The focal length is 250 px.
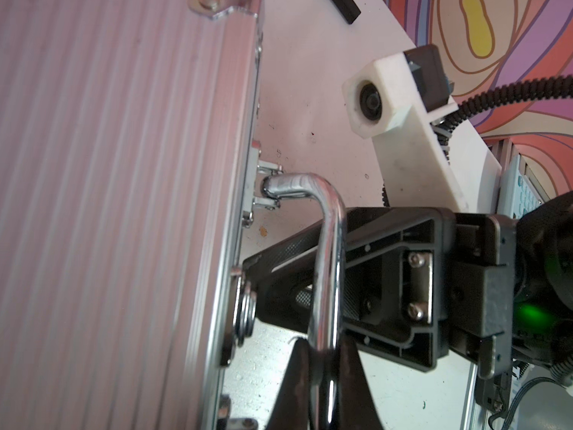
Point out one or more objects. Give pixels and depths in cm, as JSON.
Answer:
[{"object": "ribbed silver case", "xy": [86, 205], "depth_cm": 6.8}]

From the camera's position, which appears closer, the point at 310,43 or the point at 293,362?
the point at 293,362

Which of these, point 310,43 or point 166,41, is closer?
point 166,41

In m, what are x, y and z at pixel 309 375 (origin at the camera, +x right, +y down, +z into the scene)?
(0.007, 0.045, 0.077)

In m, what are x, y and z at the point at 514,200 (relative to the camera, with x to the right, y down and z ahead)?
(0.343, -0.020, 0.346)

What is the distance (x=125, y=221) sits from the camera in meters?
0.068

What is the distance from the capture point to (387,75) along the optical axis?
121mm

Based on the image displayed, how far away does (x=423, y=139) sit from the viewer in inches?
4.87

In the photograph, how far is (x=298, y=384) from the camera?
71 millimetres

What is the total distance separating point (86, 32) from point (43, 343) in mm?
74

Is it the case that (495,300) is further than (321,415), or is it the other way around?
(495,300)

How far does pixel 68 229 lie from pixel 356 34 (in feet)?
1.016

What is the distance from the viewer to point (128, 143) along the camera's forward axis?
7.1cm

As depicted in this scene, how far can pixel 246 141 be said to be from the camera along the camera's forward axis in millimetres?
81

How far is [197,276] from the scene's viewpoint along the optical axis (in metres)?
0.070

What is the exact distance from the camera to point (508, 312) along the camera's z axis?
101 millimetres

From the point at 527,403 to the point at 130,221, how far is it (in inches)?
21.54

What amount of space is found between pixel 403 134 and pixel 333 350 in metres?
0.107
